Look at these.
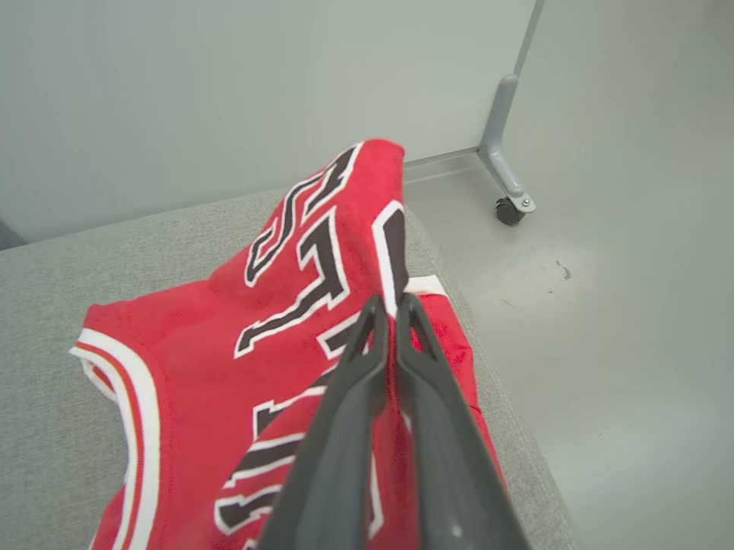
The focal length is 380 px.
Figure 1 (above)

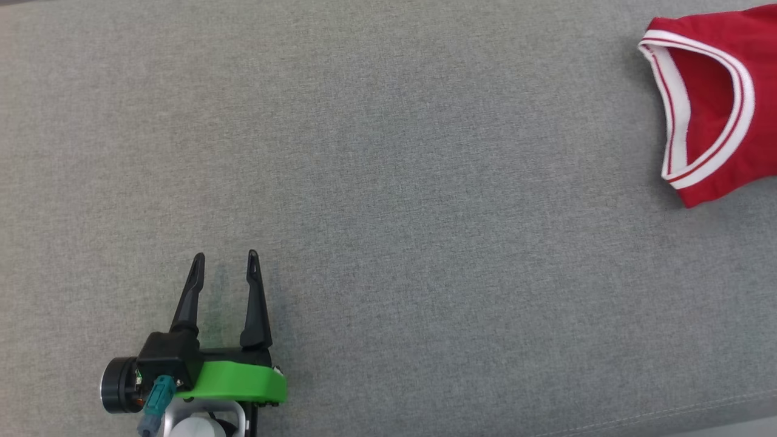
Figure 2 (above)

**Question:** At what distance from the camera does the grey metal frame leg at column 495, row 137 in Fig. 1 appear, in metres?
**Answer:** 0.788

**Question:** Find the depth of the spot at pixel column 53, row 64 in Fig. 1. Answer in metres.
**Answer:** 0.472

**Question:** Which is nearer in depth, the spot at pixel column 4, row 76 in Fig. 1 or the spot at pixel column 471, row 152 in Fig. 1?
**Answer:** spot at pixel column 4, row 76 in Fig. 1

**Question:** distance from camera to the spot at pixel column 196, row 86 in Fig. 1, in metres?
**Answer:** 0.556

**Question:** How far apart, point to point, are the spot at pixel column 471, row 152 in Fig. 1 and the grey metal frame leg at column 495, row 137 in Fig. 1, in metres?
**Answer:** 0.082

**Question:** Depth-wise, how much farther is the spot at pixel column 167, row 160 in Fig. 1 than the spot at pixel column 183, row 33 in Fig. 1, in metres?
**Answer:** 0.142

